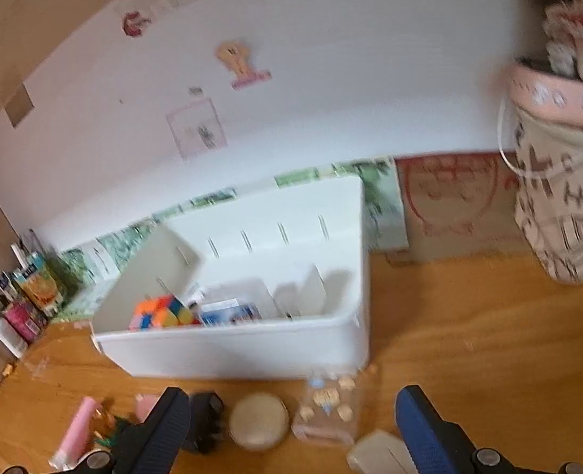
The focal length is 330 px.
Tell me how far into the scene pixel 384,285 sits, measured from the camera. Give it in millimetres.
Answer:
353 millimetres
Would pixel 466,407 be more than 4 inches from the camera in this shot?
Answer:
yes
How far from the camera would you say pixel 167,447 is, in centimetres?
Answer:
7.8 centimetres
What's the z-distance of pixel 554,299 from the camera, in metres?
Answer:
0.258 metres
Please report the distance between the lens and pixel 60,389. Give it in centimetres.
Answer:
37.3 centimetres
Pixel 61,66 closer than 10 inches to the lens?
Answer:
no
